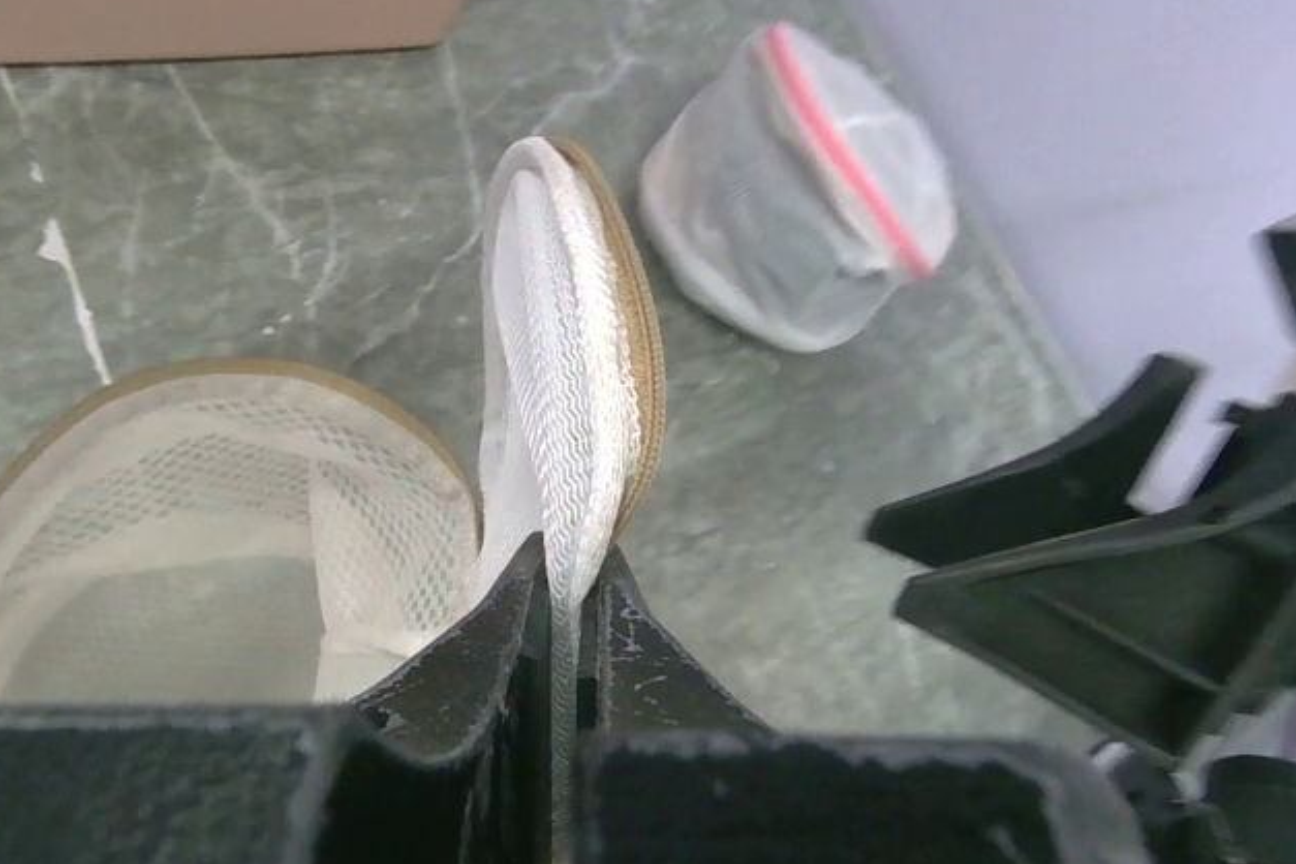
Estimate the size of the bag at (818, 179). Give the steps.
True size ≈ 13.9 cm
Opposite edges: (701, 305), (891, 101)
Size in pixels = √((891 - 701)² + (305 - 101)²) = 279 px
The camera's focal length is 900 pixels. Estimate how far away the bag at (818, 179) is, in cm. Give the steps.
Distance from the camera = focal length · true size / size in pixels = 900 · 13.9 / 279 = 44.8 cm
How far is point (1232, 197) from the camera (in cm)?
58.2
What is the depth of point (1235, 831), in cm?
38.0
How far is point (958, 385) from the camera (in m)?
0.598
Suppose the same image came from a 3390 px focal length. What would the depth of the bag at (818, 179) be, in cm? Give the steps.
Distance from the camera = focal length · true size / size in pixels = 3390 · 13.9 / 279 = 168.9 cm
